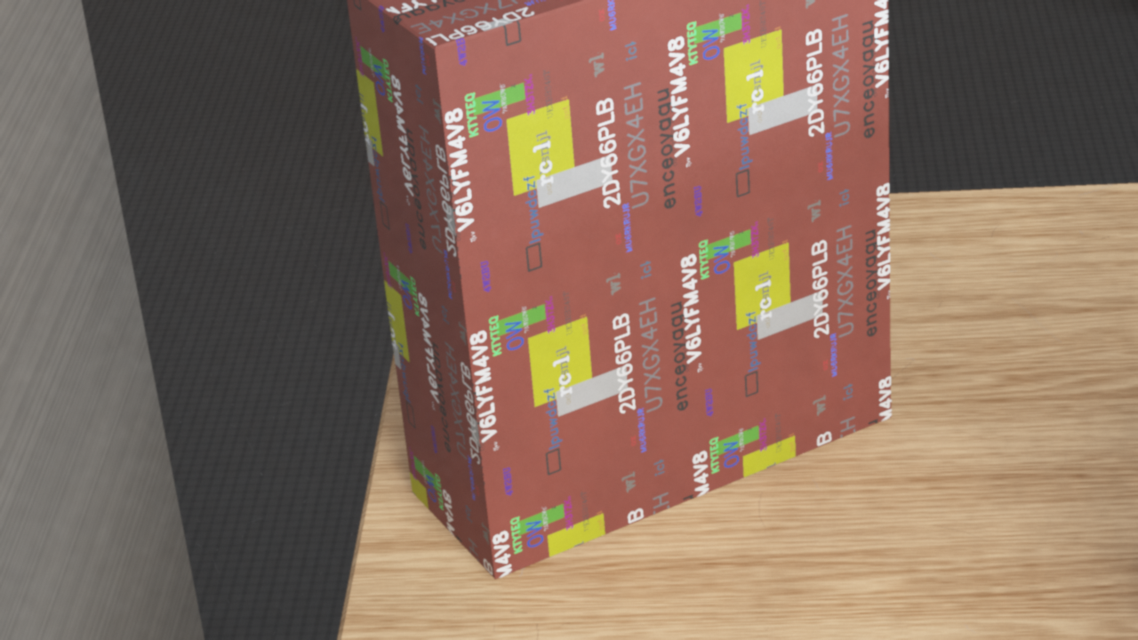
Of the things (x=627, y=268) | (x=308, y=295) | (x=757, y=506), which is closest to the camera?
(x=627, y=268)

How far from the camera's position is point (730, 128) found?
85.0 cm

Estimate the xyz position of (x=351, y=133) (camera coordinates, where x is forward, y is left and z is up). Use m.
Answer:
(2.701, 0.234, 0.201)

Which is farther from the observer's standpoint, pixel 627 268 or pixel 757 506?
pixel 757 506

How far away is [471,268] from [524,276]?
2.2cm

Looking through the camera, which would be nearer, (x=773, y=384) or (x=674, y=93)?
(x=674, y=93)

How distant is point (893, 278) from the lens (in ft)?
3.410

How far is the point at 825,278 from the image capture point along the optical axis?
2.962 feet

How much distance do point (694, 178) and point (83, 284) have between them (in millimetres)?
332

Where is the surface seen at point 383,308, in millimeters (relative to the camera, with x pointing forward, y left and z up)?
(2384, 176, 11)

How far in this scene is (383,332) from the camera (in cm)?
234.7

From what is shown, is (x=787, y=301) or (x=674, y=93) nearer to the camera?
(x=674, y=93)

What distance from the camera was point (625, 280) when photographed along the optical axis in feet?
2.806

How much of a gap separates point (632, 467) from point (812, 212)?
0.363 feet

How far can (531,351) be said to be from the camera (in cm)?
84.8

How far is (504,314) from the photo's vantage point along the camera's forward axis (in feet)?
2.739

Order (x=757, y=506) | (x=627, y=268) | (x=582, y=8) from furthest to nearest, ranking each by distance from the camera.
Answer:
(x=757, y=506)
(x=627, y=268)
(x=582, y=8)

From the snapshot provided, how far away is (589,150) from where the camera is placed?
0.824 metres

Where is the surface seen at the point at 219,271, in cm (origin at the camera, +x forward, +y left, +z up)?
(246.8, 34.5, 4.8)

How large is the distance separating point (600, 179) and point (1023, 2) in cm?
211.1

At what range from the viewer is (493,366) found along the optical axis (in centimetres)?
84.2

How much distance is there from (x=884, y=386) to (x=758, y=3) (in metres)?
0.179

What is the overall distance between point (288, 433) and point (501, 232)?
1419mm
